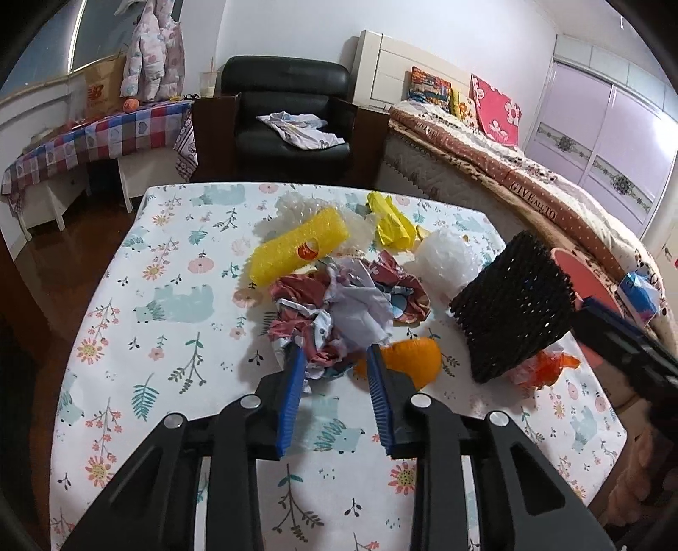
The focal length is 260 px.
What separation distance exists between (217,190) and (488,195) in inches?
31.27

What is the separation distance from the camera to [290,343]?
0.133 metres

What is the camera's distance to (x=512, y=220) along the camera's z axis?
64.6cm

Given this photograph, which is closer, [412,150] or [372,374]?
[372,374]

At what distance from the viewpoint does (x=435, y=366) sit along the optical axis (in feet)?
0.494

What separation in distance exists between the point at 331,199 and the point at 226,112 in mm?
919

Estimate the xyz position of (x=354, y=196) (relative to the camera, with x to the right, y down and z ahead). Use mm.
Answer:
(23, -121, 332)

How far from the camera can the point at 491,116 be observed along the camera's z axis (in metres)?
1.664

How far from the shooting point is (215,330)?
16.7cm

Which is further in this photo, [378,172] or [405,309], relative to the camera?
[378,172]

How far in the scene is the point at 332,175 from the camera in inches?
46.91

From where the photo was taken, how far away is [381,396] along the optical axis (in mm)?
87

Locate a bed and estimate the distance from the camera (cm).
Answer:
(530, 170), 71.2 cm

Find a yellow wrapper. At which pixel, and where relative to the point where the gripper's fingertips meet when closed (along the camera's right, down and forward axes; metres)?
(392, 225), offset (0.060, -0.103, 0.143)

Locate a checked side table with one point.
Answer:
(97,139)

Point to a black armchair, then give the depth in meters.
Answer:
(284, 81), 1.177 meters

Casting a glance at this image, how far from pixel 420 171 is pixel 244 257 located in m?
1.020

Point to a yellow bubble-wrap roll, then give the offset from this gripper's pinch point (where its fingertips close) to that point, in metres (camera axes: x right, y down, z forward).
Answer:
(297, 250), offset (-0.029, -0.062, 0.057)

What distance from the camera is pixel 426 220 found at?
1.143 feet

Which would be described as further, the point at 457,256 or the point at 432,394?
the point at 457,256

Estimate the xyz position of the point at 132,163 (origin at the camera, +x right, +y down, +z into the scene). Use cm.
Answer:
(-98.0, -59.5, 85.3)

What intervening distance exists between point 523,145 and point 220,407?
3559 mm

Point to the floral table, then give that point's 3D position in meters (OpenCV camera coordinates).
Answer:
(170, 263), at (-0.149, -0.022, 0.198)
